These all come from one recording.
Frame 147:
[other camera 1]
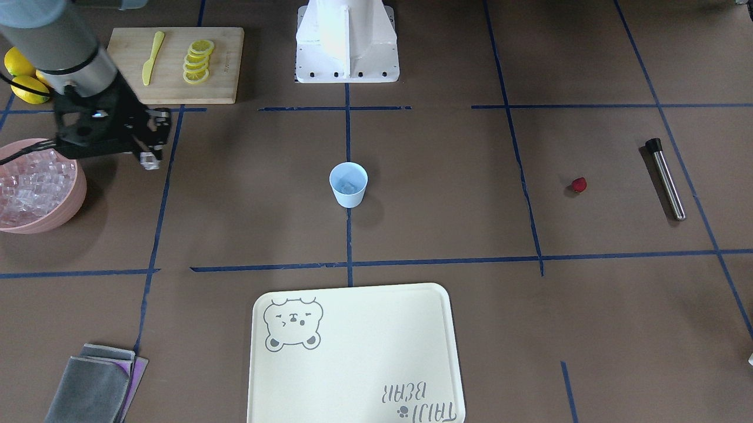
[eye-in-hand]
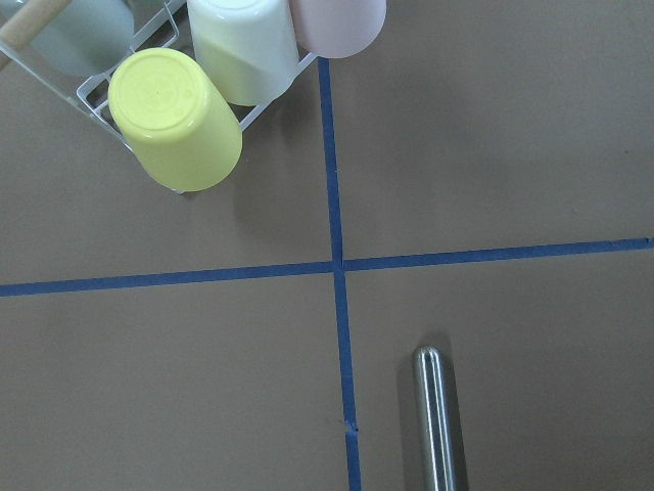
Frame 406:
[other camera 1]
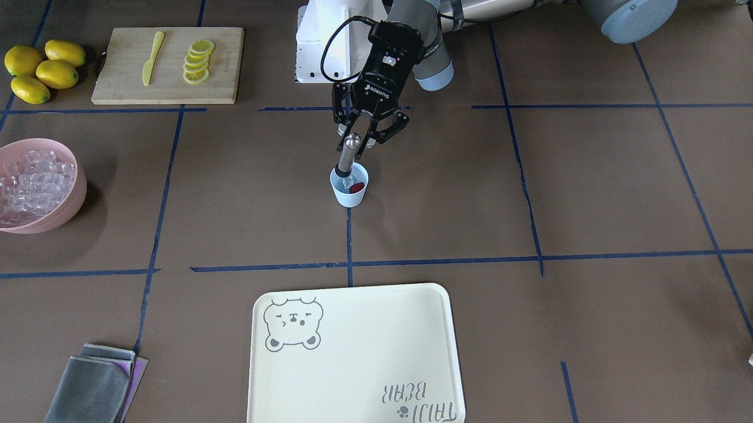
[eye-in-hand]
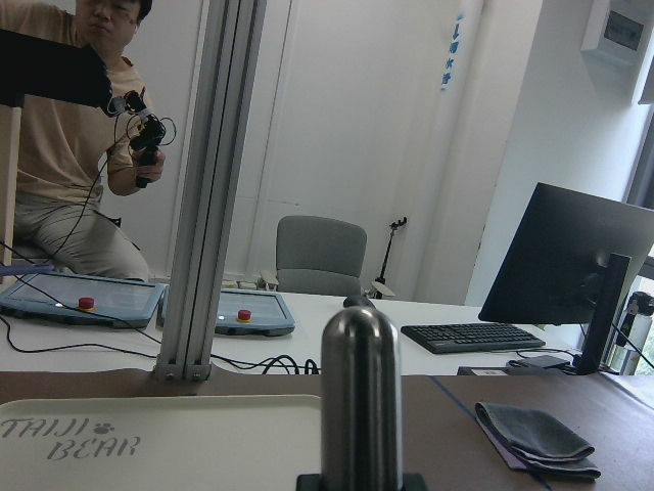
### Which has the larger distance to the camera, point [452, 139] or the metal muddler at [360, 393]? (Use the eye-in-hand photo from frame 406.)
The more distant is point [452, 139].

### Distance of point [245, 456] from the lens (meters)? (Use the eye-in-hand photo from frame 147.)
Its depth is about 0.394 m.

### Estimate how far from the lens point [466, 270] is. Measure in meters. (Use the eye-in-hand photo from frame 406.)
The depth is 2.435 m.

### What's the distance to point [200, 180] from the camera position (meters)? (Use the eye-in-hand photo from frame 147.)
Somewhere near 0.322 m.

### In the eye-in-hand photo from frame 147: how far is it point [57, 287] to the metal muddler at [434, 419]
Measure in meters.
It comes to 0.338 m.

